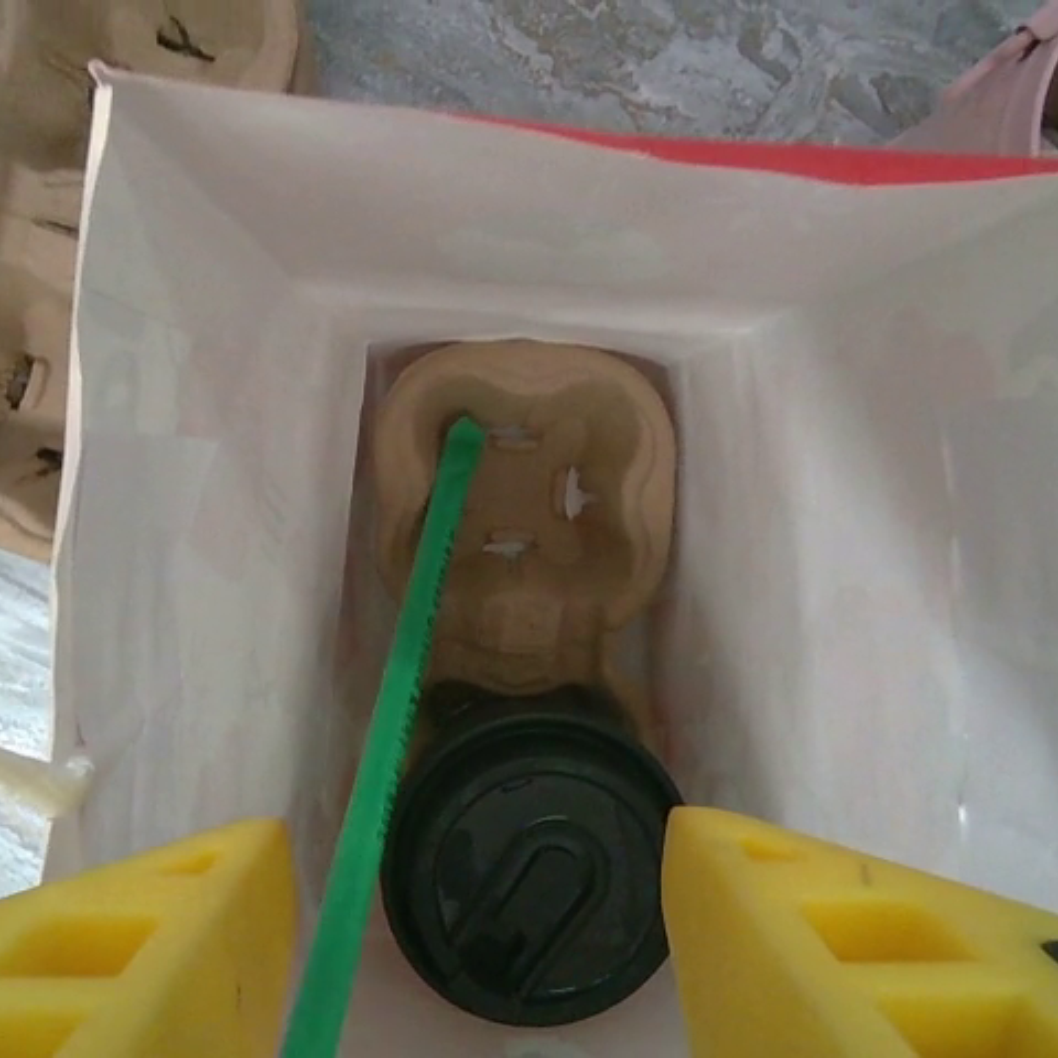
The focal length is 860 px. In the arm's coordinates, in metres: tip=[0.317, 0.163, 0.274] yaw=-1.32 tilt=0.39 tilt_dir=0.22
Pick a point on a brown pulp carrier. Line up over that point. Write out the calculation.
Brown pulp carrier: at (534, 508)
Where the gripper would land: (466, 596)
Offset right in the picture: about 0.028 m
Offset up in the picture: about 0.032 m
Picture right, in the arm's axes = (cos(yaw), sin(yaw)) = (cos(-1.32), sin(-1.32)) = (0.248, -0.969)
Picture up, in the arm's axes = (-sin(yaw), cos(yaw)) = (0.969, 0.248)
Move = offset right * picture right + offset up * picture up = 0.028 * (0.248, -0.969) + 0.032 * (0.969, 0.248) = (0.038, -0.019) m
New position = tip + move = (0.317, 0.163) + (0.038, -0.019) = (0.355, 0.144) m
Length of the move = sqrt(0.038^2 + (-0.019)^2) = 0.042 m
Lined up already (within 0.02 m)? 0.042 >= 0.02, so no
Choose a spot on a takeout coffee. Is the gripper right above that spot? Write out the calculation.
Takeout coffee: at (532, 884)
Where the gripper would land: (466, 596)
Offset right in the picture: about 0.016 m
Offset up in the picture: about -0.066 m
Picture right, in the arm's axes = (cos(yaw), sin(yaw)) = (cos(-1.32), sin(-1.32)) = (0.248, -0.969)
Picture up, in the arm's axes = (-sin(yaw), cos(yaw)) = (0.969, 0.248)
Move = offset right * picture right + offset up * picture up = 0.016 * (0.248, -0.969) + (-0.066) * (0.969, 0.248) = (-0.060, -0.032) m
New position = tip + move = (0.317, 0.163) + (-0.060, -0.032) = (0.257, 0.131) m
Length of the move = sqrt((-0.060)^2 + (-0.032)^2) = 0.068 m
Lined up (within 0.02 m)? 0.068 >= 0.02, so no
